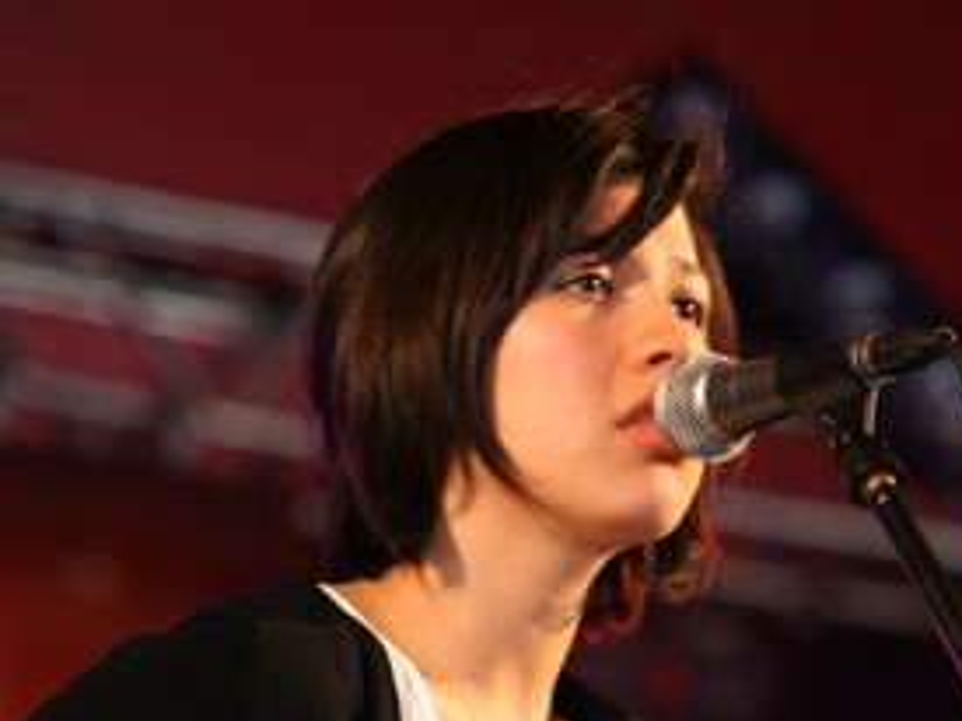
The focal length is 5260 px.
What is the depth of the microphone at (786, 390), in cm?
458.2
